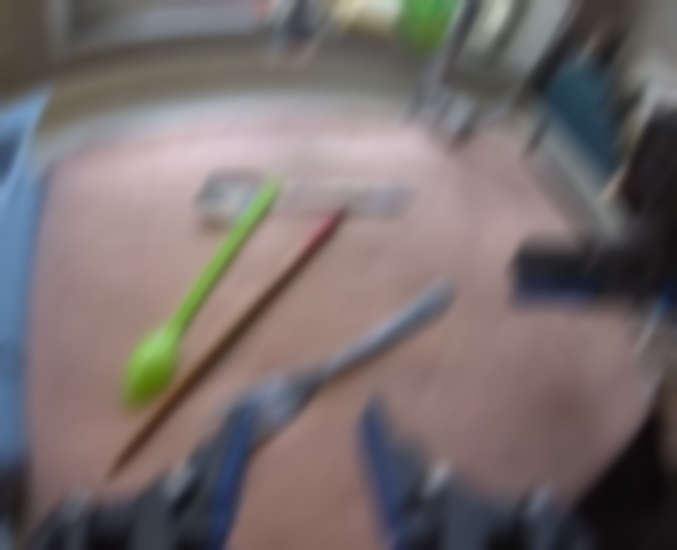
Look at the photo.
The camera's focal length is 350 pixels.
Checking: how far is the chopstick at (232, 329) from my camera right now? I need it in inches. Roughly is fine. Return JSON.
{"result_in": 7}

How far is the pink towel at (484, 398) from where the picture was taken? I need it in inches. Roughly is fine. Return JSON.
{"result_in": 8}

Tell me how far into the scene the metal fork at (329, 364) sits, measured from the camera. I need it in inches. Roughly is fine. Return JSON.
{"result_in": 8}

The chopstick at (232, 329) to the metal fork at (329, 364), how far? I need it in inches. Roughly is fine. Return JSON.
{"result_in": 2}

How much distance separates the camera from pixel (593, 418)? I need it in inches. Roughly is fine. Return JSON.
{"result_in": 9}

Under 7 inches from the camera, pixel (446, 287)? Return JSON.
{"result": false}

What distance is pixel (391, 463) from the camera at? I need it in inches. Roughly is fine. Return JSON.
{"result_in": 3}

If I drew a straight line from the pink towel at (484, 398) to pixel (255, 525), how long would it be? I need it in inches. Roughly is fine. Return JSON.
{"result_in": 6}

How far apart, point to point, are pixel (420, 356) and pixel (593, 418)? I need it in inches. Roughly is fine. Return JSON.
{"result_in": 7}

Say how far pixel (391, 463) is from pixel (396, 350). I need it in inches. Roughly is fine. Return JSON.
{"result_in": 5}

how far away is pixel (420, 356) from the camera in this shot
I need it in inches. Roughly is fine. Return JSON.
{"result_in": 8}

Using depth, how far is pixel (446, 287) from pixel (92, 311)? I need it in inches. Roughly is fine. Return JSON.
{"result_in": 9}

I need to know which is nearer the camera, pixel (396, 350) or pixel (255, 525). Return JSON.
{"result": "pixel (255, 525)"}

